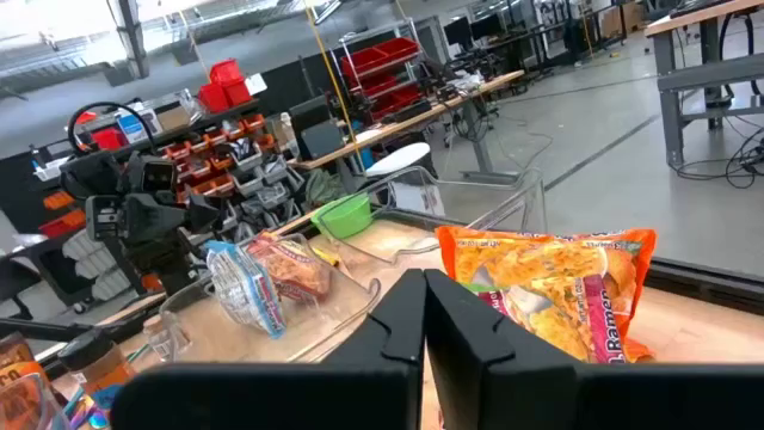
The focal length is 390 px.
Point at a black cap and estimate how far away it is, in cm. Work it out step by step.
Pixel: (91, 345)
Edge pixels: (77, 337), (93, 361)
Size in the image = sqrt((93 - 77)**2 + (361 - 337)**2) = 29 px
Real size ~ 3.1 cm
Depth = focal length * real size / size in the image = 390 * 3.1 / 29 = 41.7 cm
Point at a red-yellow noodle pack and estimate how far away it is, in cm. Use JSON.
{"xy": [558, 281], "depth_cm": 27.3}
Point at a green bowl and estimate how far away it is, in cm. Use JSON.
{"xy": [349, 219], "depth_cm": 63.6}
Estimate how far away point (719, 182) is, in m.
1.844
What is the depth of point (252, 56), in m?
4.046
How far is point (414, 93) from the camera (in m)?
2.741
